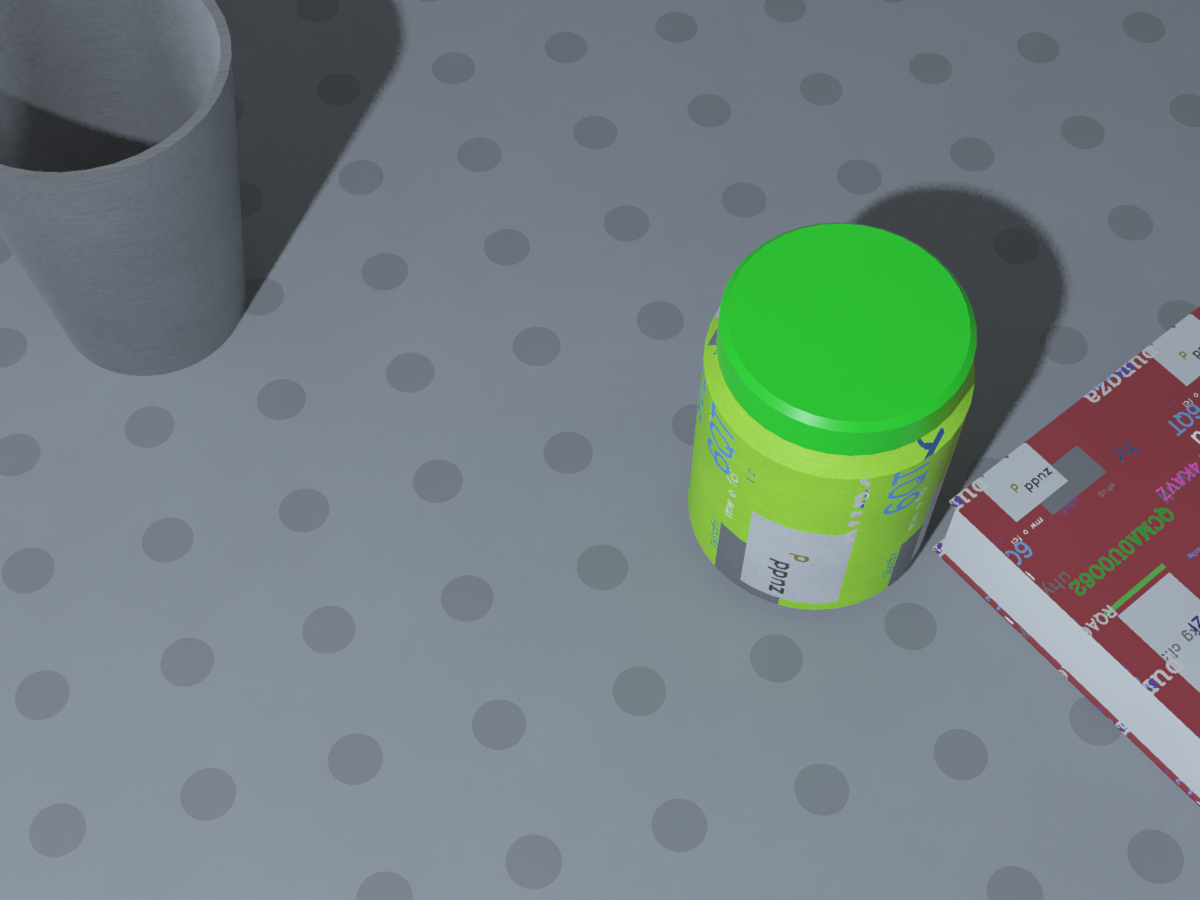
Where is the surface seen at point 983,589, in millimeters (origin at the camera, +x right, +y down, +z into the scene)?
(114, 42, 539)

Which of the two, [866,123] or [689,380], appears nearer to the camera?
[689,380]

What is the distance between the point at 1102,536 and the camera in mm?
517

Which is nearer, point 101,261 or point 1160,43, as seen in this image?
point 101,261

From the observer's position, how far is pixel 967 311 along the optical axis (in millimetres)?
469

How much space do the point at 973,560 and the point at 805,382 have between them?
0.109 metres

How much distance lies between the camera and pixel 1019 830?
0.501m

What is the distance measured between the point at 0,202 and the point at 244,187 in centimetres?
13.3

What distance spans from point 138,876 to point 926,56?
0.390 metres

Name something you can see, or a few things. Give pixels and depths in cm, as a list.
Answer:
- jar (828, 413): 45.2 cm

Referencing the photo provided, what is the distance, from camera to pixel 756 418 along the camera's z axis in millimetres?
464

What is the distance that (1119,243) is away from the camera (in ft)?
2.000

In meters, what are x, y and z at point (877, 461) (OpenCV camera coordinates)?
(0.071, 0.003, 0.465)

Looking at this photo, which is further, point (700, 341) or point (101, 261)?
point (700, 341)

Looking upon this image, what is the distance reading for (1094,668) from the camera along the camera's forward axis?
512 mm

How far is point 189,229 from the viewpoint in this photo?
0.517m

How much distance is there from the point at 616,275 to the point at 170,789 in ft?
0.720

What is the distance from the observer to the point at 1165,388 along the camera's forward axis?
54.3 centimetres
